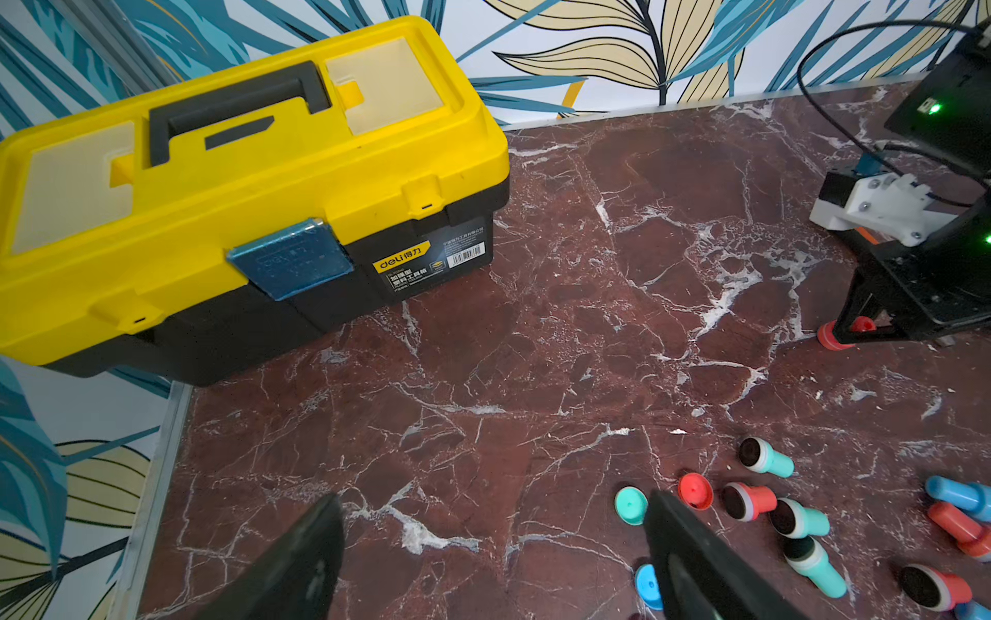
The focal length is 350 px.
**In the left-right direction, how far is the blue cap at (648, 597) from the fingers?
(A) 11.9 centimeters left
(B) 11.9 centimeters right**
(B)

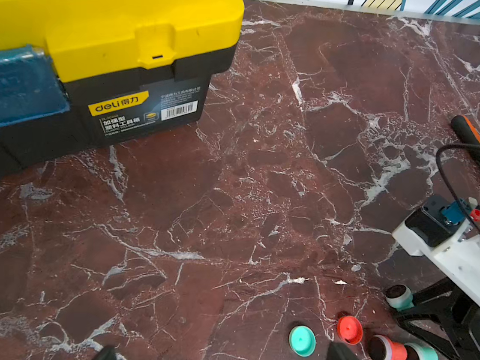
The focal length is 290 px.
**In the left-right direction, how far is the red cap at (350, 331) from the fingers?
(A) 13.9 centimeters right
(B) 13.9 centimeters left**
(A)

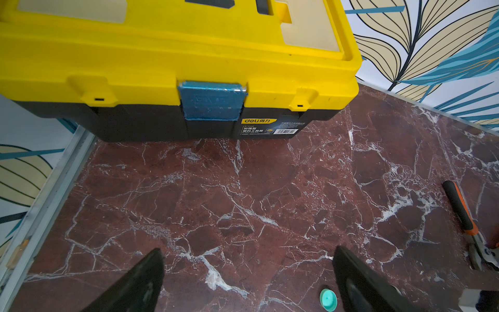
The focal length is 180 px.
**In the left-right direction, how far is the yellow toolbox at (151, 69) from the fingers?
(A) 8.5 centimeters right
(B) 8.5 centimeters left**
(B)

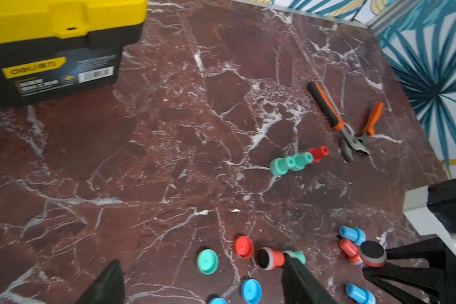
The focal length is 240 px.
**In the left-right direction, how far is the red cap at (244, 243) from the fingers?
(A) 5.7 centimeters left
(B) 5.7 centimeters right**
(B)

